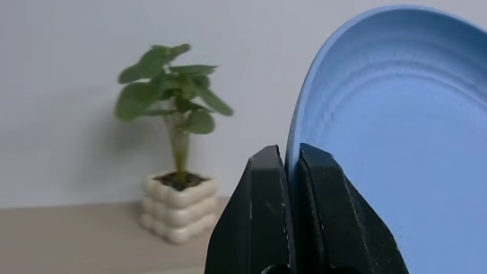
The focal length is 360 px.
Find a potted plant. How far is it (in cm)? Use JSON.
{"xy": [185, 218], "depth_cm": 49.6}
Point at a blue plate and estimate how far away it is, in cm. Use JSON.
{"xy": [424, 106], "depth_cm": 16.5}
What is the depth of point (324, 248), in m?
0.063
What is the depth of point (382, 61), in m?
0.159
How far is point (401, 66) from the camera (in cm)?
16.5
